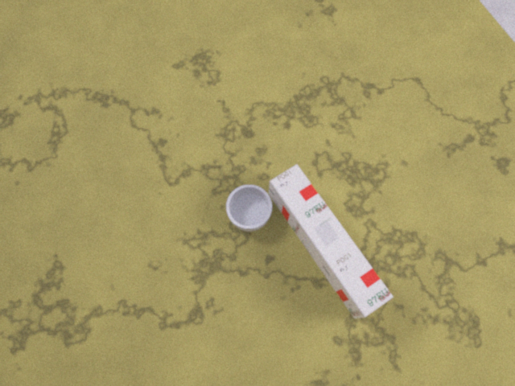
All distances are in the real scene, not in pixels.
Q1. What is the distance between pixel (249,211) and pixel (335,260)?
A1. Roughly 0.106 m

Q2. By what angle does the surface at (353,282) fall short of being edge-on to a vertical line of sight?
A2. Roughly 90°

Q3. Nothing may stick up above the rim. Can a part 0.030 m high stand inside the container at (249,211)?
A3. No

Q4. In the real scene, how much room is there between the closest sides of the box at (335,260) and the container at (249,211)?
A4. Roughly 0.005 m

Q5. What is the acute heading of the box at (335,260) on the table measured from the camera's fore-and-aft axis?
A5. Roughly 34°

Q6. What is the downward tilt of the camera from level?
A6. Roughly 73°

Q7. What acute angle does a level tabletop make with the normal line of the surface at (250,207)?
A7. Roughly 90°

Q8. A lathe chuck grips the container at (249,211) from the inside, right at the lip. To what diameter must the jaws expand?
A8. Roughly 0.041 m

